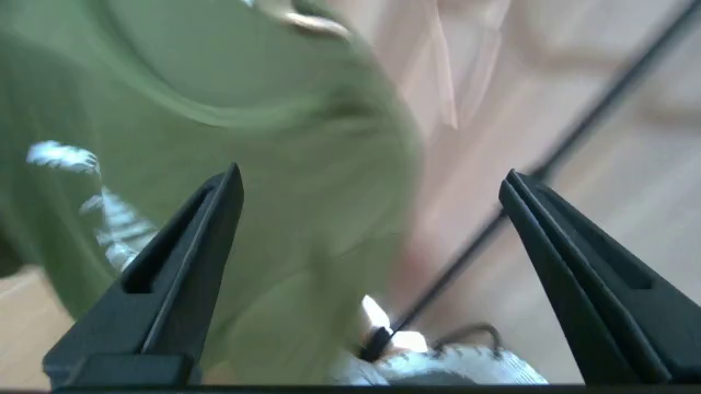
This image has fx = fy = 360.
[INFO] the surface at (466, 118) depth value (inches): 27.4
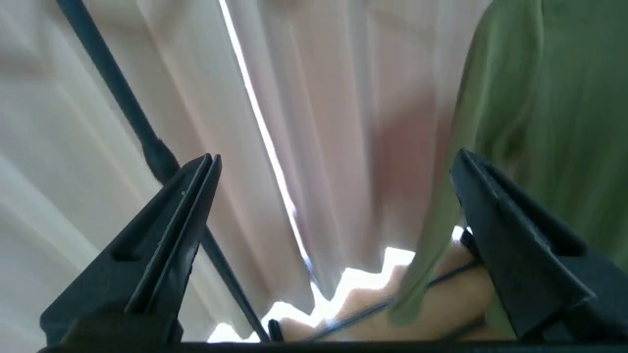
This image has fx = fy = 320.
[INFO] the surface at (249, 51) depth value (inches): 19.8
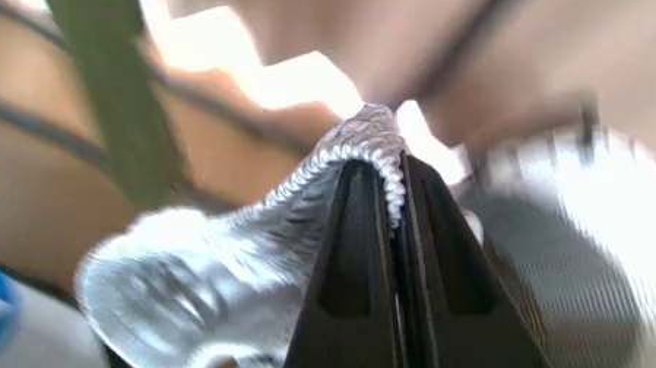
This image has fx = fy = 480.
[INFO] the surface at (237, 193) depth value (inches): 29.6
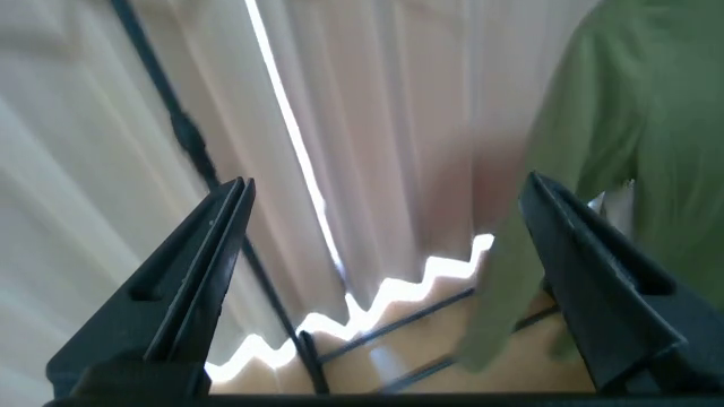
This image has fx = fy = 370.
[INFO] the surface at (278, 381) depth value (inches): 41.5
